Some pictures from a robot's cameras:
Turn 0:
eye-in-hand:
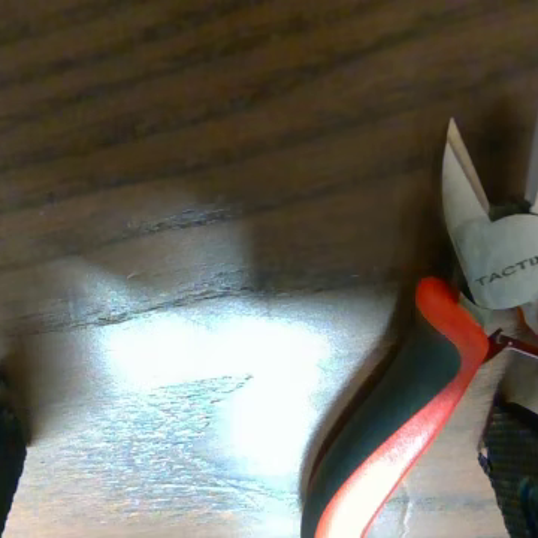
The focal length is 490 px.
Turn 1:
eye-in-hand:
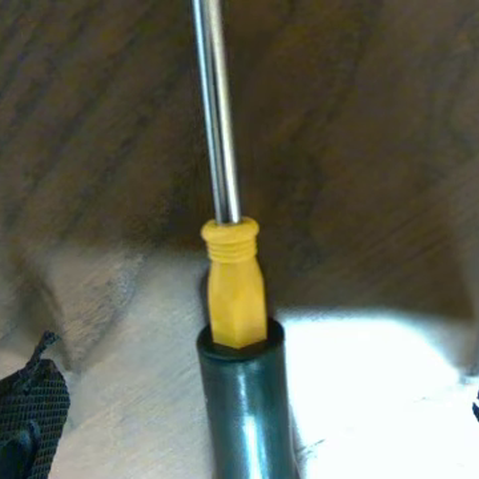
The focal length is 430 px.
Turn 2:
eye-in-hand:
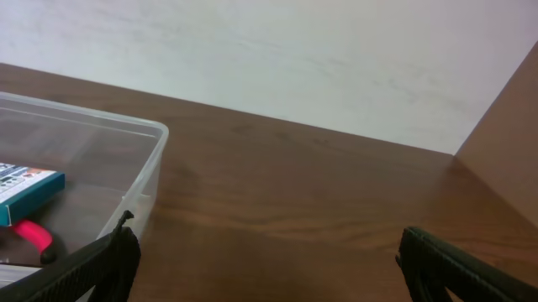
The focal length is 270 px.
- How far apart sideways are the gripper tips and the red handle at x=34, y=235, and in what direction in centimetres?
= left: 21.0
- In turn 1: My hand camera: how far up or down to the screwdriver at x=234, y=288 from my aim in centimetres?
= up: 2.9
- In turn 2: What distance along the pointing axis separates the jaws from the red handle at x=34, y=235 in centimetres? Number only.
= 11.6
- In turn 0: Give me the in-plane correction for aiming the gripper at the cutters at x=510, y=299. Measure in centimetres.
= right: 3.8 / up: 3.8
